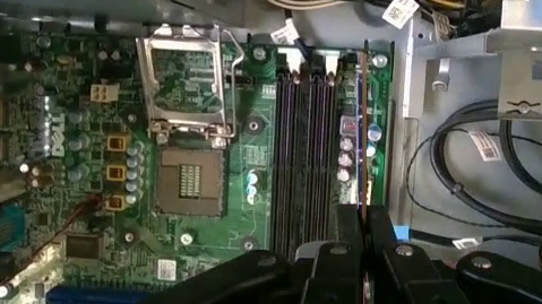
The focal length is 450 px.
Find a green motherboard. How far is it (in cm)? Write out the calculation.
Pixel: (130, 205)
Endpoints: (17, 196), (384, 196)
Apparent size = 384 - 17 = 367 px
True size ≈ 22.8 cm
Depth = focal length × true size / apparent size = 450 × 22.8 / 367 = 28.0 cm
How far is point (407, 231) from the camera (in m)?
0.262
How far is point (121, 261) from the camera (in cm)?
27.8
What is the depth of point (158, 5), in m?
0.169
